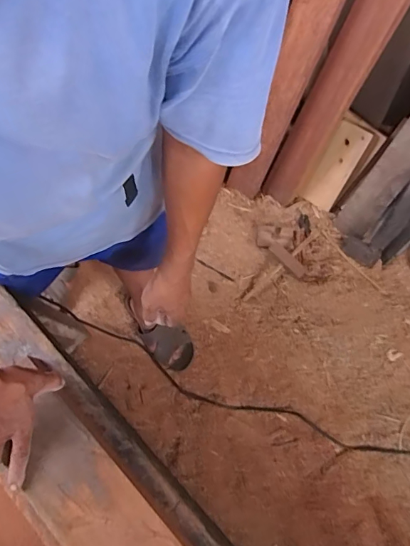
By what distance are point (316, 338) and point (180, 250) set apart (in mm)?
822

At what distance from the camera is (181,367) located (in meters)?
1.291

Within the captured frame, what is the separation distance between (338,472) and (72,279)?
0.935 meters

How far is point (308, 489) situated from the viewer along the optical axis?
117.6 cm

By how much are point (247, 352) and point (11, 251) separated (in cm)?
84.9

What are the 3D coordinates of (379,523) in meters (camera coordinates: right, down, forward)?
(0.466, 0.671, 1.147)

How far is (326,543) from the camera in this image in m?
1.135

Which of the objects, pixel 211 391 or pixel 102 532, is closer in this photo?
pixel 102 532

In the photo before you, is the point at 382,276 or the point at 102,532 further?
the point at 382,276

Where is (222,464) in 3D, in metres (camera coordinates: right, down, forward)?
(0.048, 0.532, 1.188)

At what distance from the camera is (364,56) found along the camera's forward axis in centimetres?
105.7

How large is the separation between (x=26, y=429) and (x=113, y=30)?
1.730 ft

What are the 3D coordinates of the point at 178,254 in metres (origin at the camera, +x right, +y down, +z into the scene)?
(-0.037, -0.025, 0.587)

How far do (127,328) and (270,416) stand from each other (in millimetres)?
489

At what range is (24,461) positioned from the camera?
1.906 ft

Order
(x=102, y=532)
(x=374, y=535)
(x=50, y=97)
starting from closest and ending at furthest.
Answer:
(x=50, y=97), (x=102, y=532), (x=374, y=535)

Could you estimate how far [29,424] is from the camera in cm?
58.4

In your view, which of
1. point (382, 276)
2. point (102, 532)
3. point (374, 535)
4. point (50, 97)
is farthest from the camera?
point (382, 276)

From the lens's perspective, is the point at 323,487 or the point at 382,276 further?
the point at 382,276

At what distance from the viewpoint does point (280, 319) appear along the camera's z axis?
130.3 cm

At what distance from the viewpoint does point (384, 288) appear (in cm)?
133.1

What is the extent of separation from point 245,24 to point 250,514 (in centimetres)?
119.6

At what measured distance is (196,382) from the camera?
126.9 cm
